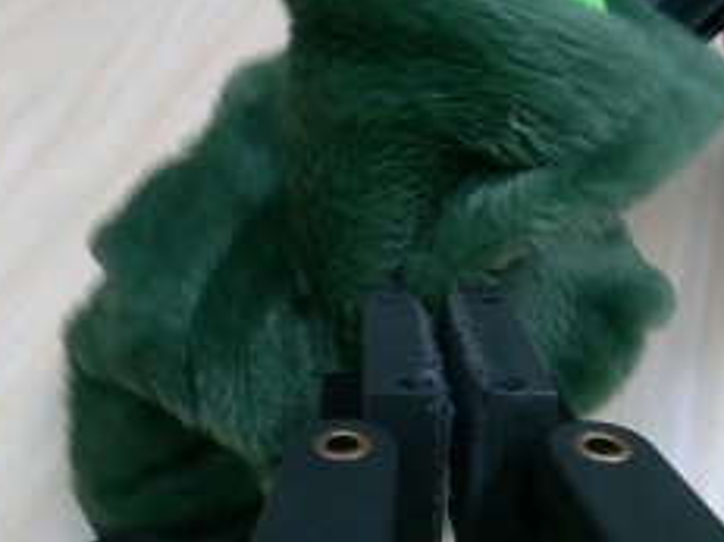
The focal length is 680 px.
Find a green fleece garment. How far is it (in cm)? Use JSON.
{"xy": [427, 155], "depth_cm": 11.0}
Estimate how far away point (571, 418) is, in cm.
8.2
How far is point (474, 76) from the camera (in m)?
0.10
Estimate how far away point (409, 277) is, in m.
0.12
